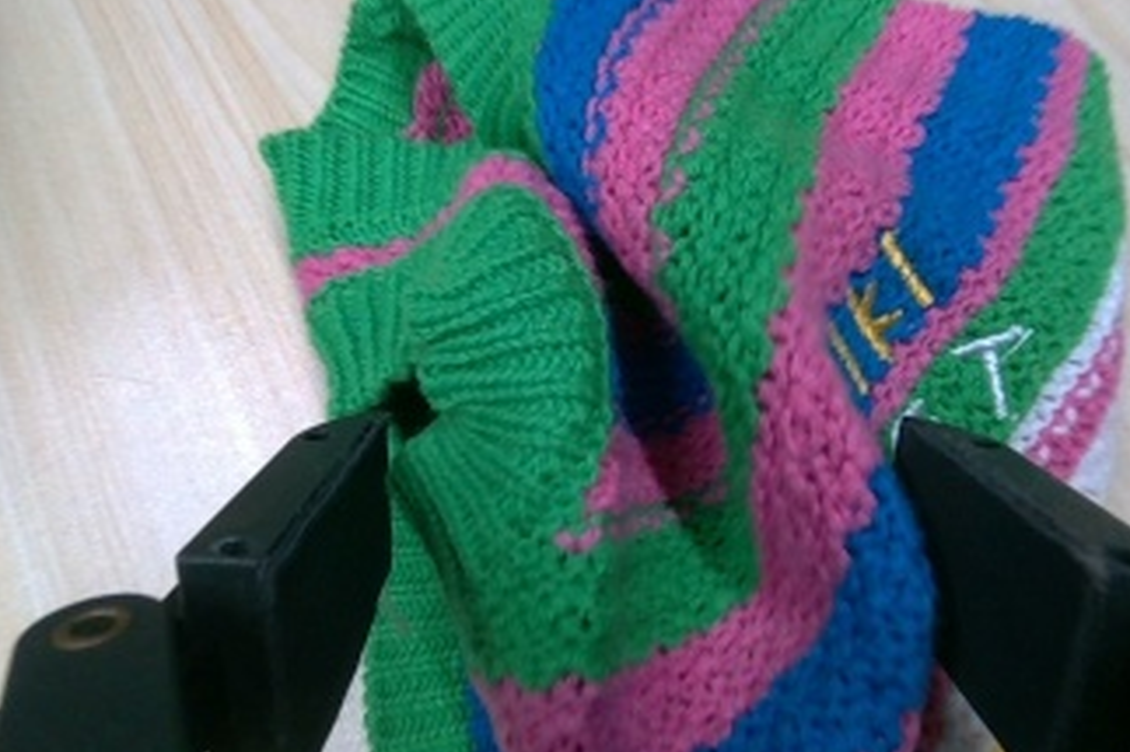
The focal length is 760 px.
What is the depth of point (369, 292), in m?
0.122
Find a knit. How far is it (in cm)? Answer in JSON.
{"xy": [704, 222], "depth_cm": 8.8}
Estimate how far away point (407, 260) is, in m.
0.123
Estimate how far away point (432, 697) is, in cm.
10.7
